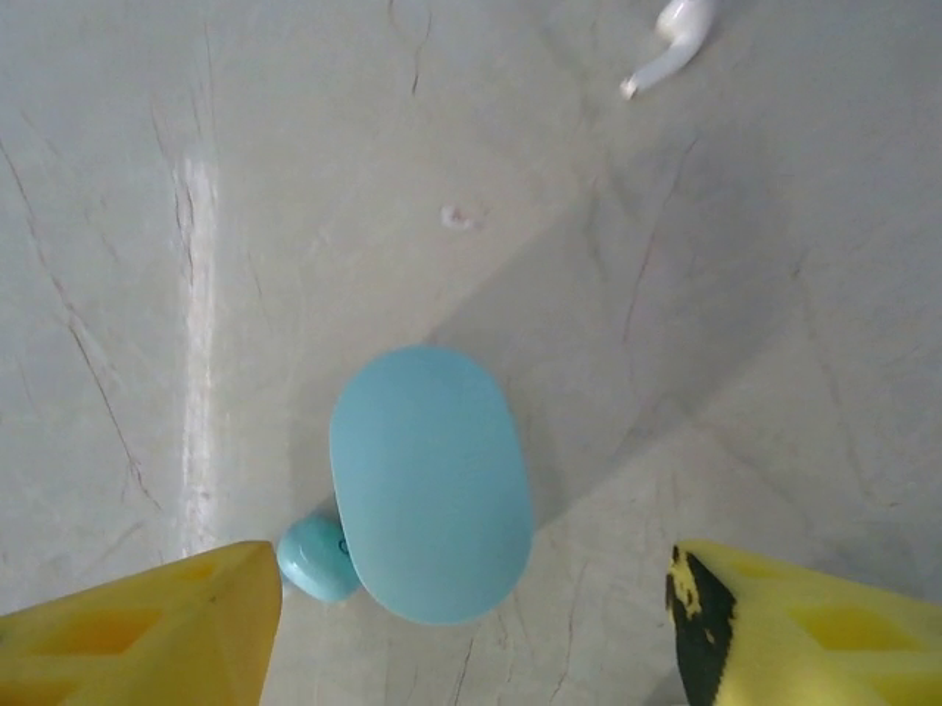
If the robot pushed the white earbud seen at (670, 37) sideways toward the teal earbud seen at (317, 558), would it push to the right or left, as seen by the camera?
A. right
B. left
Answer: B
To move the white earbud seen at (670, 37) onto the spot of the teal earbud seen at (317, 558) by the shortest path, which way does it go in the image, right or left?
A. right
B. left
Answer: B
